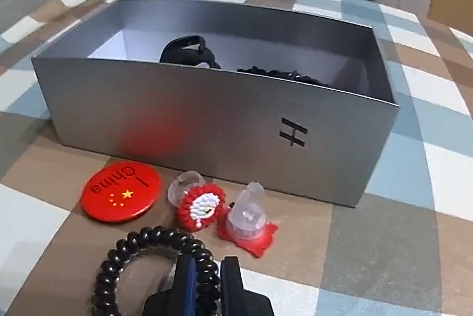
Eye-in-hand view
**Question:** How wide is the red China badge at 123,192 where the fingers would close on it? Use centimeters. Tell me briefly.
**Answer:** Something like 4.3 cm.

**Question:** Could you estimate how far the red China badge at 123,192 is from the camera? Use centimeters. Tell me briefly.
**Answer:** It's 16.0 cm away.

**Question:** Estimate the camera's range to the open silver box at 216,125. Use centimeters. Tell me briefly.
**Answer:** The open silver box at 216,125 sits about 14.7 cm away.

